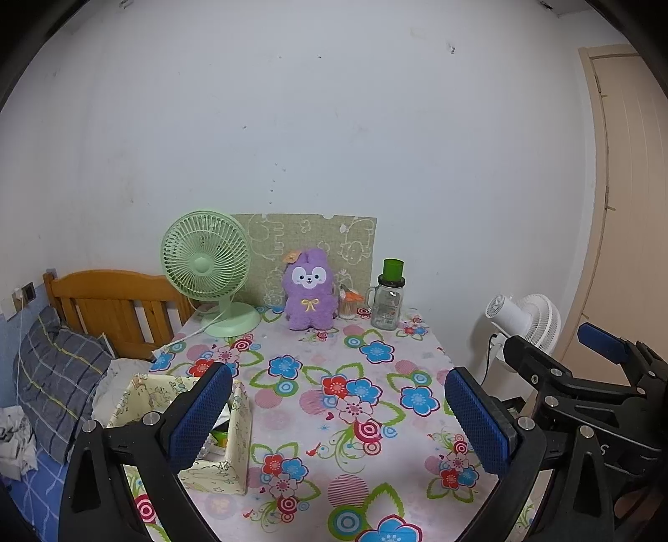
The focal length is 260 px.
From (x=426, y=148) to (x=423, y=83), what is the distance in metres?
0.227

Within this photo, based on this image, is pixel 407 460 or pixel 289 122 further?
pixel 289 122

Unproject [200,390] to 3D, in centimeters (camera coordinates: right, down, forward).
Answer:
(-5.2, 3.8, 8.3)

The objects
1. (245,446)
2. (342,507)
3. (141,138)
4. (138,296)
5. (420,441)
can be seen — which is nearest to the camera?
(342,507)

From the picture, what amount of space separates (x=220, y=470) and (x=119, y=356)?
3.301 ft

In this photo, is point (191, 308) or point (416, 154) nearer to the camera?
point (416, 154)

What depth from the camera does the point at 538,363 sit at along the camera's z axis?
4.14 inches

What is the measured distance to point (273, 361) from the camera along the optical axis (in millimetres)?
558

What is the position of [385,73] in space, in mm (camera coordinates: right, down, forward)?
(146, -650, 547)

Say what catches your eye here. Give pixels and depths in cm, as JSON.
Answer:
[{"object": "green lid", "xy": [393, 270], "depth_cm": 65.4}, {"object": "cream fabric box", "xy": [239, 441], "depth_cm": 28.2}, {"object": "green patterned board", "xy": [305, 246], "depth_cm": 75.2}, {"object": "small orange-topped container", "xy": [349, 301], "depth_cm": 73.6}, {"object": "green desk fan", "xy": [207, 267], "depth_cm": 50.7}]

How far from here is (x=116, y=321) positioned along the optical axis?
754 mm

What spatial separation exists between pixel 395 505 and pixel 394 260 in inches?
22.18

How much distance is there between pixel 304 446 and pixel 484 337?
896 mm

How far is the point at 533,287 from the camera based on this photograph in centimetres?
87.5

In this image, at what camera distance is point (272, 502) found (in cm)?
26.0

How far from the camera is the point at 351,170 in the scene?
67.3cm

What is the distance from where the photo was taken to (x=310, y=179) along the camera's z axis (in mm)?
676

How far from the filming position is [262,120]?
58.9cm
